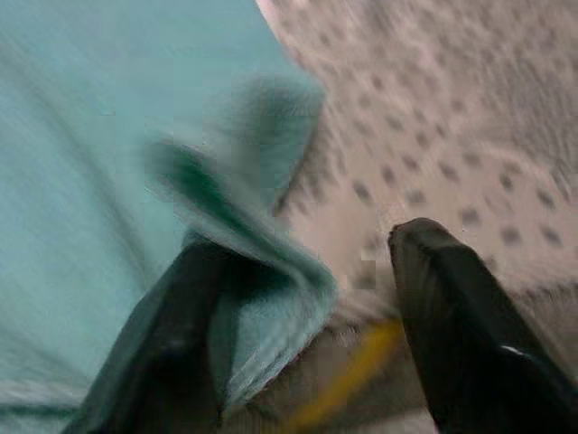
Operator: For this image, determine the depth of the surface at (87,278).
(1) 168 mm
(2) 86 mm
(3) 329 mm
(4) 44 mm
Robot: 2
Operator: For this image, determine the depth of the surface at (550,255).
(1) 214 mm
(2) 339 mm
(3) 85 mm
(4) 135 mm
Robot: 4
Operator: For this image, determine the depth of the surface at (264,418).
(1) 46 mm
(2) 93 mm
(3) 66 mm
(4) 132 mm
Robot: 2
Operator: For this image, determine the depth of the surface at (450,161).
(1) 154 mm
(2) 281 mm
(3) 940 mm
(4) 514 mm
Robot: 1
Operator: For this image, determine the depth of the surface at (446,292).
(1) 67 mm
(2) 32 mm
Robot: 1
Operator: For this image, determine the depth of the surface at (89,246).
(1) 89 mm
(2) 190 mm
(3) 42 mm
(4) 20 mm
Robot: 1
